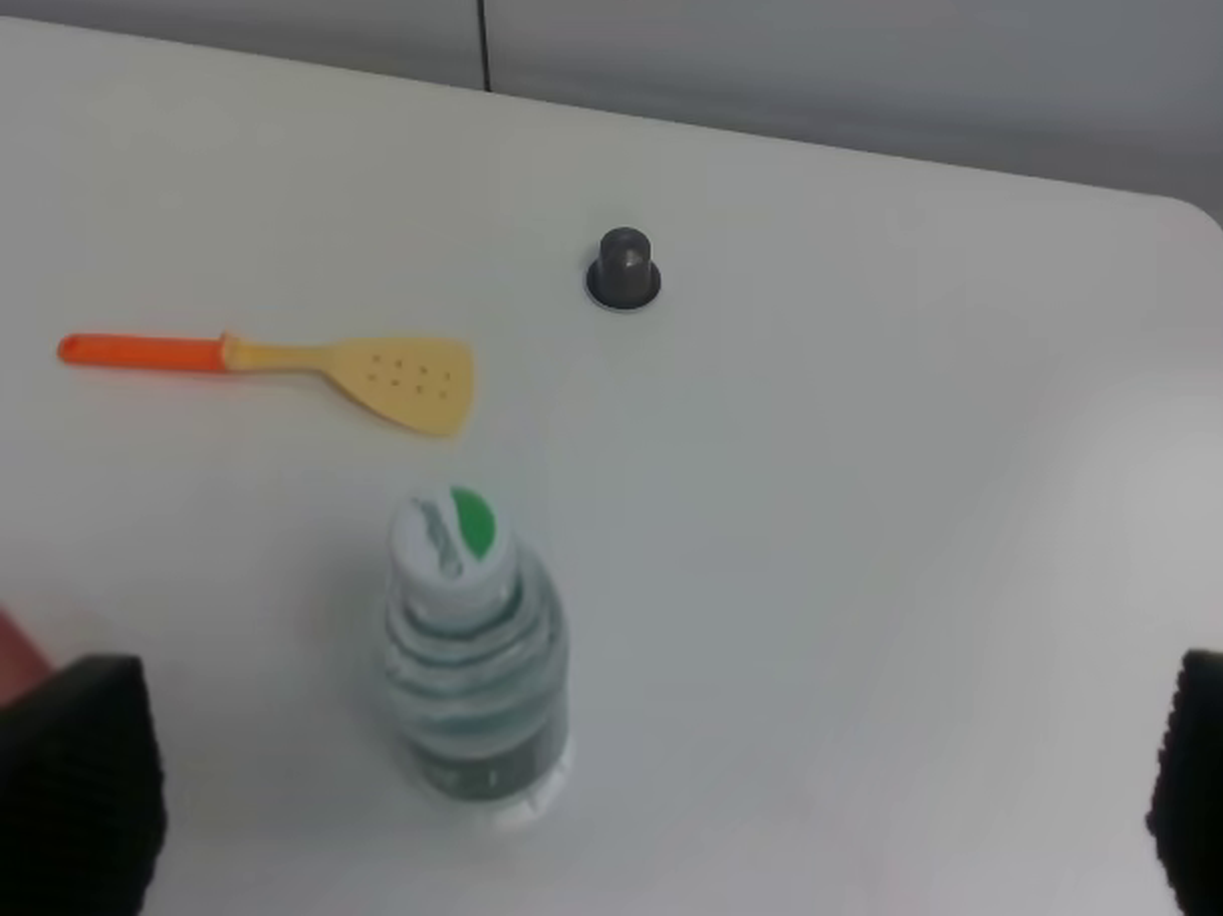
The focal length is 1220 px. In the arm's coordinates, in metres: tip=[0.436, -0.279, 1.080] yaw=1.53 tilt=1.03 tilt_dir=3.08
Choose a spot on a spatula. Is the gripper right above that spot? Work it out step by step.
Spatula: at (282, 366)
Where the gripper would land: below the picture
Error right in the picture ~ -0.132 m
Error up in the picture ~ 0.290 m
Picture right, in the arm's axes = (cos(yaw), sin(yaw)) = (cos(1.53), sin(1.53)) = (0.041, 0.999)
Picture up, in the arm's axes = (-sin(yaw), cos(yaw)) = (-0.999, 0.041)
Move = error right * picture right + error up * picture up = -0.132 * (0.041, 0.999) + 0.290 * (-0.999, 0.041) = (-0.295, -0.120) m
Goal = tip + move = (0.436, -0.279) + (-0.295, -0.120) = (0.141, -0.399) m
Length of the move = sqrt((-0.295)**2 + (-0.120)**2) = 0.318 m
Lined up (within 0.02 m)? 0.318 >= 0.02, so no
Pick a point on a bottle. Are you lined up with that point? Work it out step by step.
Bottle: at (476, 657)
Where the gripper would land: below the picture
Error right in the picture ~ -0.032 m
Error up in the picture ~ 0.103 m
Picture right, in the arm's axes = (cos(yaw), sin(yaw)) = (cos(1.53), sin(1.53)) = (0.041, 0.999)
Picture up, in the arm's axes = (-sin(yaw), cos(yaw)) = (-0.999, 0.041)
Move = error right * picture right + error up * picture up = -0.032 * (0.041, 0.999) + 0.103 * (-0.999, 0.041) = (-0.104, -0.028) m
Goal = tip + move = (0.436, -0.279) + (-0.104, -0.028) = (0.332, -0.307) m
Length of the move = sqrt((-0.104)**2 + (-0.028)**2) = 0.108 m
Lined up (within 0.02 m)? 0.108 >= 0.02, so no
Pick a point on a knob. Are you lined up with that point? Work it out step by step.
Knob: at (625, 270)
Where the gripper would land: below the picture
Error right in the picture ~ 0.015 m
Error up in the picture ~ 0.339 m
Picture right, in the arm's axes = (cos(yaw), sin(yaw)) = (cos(1.53), sin(1.53)) = (0.041, 0.999)
Picture up, in the arm's axes = (-sin(yaw), cos(yaw)) = (-0.999, 0.041)
Move = error right * picture right + error up * picture up = 0.015 * (0.041, 0.999) + 0.339 * (-0.999, 0.041) = (-0.338, 0.029) m
Goal = tip + move = (0.436, -0.279) + (-0.338, 0.029) = (0.098, -0.250) m
Length of the move = sqrt((-0.338)**2 + 0.029**2) = 0.339 m
Lined up (within 0.02 m)? 0.339 >= 0.02, so no
